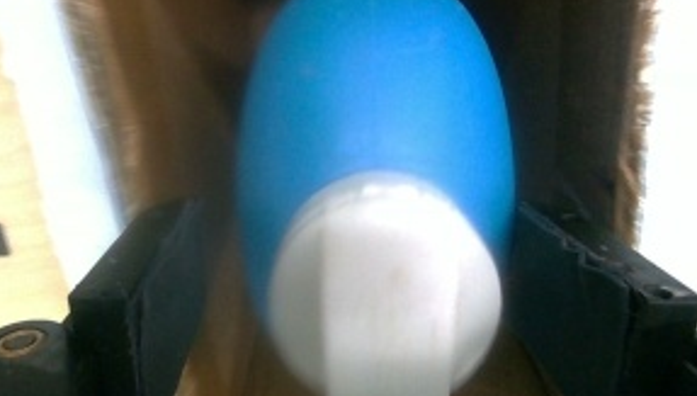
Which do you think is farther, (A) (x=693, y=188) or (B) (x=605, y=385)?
(A) (x=693, y=188)

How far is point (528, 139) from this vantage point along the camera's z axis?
145 millimetres

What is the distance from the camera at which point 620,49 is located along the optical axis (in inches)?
3.79

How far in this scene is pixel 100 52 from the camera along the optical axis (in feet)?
0.305

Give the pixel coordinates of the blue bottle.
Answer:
(375, 139)

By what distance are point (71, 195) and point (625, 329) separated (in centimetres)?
28.7

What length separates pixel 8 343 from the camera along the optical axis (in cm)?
6.1

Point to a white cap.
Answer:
[382,312]

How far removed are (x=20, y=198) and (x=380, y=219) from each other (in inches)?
11.60

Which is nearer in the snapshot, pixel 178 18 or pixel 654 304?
pixel 654 304

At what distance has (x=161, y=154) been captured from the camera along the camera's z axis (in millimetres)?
115

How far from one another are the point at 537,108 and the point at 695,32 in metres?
0.163

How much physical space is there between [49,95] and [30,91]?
0.011m

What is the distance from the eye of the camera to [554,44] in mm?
125

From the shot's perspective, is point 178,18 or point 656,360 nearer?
point 656,360

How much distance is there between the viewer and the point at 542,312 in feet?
0.292

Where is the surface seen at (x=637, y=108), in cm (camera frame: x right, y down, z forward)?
(4.9, -1.5, 9.5)

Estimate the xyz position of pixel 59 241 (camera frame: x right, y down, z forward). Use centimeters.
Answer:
(-17.0, 2.6, 29.4)

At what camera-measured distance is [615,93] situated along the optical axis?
0.323 feet
